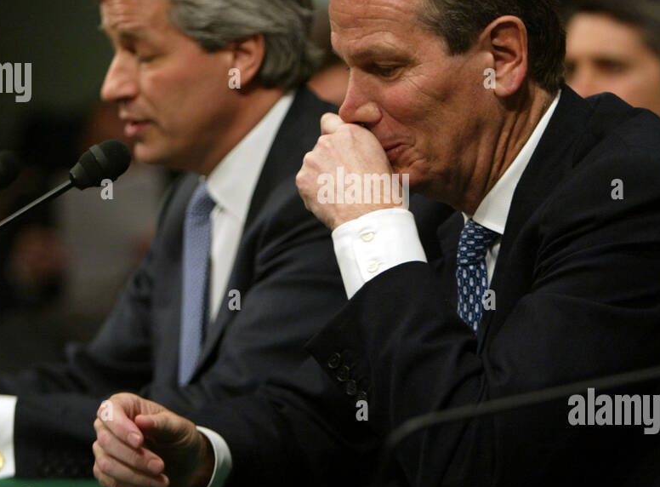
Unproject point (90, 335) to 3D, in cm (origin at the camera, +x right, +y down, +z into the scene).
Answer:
(-86, 33, 558)

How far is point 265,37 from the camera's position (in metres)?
3.28

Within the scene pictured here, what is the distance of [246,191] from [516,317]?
3.84 ft

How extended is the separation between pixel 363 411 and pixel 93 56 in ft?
18.7

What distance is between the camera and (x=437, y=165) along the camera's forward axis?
245 centimetres

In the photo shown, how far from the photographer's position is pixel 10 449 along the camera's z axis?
2904 millimetres

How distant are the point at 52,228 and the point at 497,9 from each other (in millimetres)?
4039

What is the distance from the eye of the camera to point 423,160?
8.07 feet

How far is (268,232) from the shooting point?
117 inches

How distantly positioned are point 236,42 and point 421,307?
122 centimetres

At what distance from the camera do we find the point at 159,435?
7.72 ft

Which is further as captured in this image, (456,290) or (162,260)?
(162,260)

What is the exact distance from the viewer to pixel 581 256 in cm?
218

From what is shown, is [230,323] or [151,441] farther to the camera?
[230,323]

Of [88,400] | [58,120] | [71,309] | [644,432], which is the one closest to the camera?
[644,432]

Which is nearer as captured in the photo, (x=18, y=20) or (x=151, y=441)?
(x=151, y=441)

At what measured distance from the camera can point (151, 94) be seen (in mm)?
3262

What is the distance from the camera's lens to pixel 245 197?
10.7ft

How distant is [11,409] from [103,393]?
462 millimetres

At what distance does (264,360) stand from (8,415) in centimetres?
51

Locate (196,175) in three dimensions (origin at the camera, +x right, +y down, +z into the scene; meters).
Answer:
(-0.30, -0.15, 3.48)

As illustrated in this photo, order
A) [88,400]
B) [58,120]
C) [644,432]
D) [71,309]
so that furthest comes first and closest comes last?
[58,120], [71,309], [88,400], [644,432]

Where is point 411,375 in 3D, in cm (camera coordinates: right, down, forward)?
(11, 19, 216)
